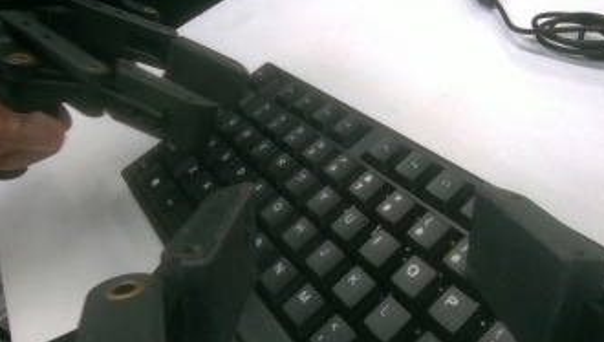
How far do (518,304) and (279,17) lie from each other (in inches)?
14.04

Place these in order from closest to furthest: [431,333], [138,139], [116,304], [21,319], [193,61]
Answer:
1. [116,304]
2. [431,333]
3. [193,61]
4. [21,319]
5. [138,139]

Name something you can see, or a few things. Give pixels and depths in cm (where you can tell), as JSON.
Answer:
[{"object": "cable", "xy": [601, 33]}, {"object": "keys", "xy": [324, 205], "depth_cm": 18.6}]

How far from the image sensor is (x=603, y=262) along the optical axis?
0.064 meters

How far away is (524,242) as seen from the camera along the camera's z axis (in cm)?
7.6

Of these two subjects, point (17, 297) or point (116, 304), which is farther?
point (17, 297)

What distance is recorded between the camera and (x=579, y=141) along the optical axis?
19.0 centimetres

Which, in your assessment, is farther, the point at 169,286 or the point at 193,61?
the point at 193,61

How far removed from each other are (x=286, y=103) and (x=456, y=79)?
0.109 m

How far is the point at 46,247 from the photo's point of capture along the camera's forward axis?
0.264 m

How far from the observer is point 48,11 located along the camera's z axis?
193 mm

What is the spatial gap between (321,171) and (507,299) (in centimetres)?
13.2

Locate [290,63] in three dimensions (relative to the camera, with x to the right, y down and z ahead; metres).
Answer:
(-0.009, -0.086, 0.323)

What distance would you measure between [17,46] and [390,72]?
0.206 m

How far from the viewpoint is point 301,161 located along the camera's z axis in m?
0.216

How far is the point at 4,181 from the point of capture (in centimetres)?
33.2

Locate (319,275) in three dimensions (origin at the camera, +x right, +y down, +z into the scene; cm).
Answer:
(0.7, 4.3, 16.4)

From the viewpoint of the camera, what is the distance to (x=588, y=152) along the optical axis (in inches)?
7.25
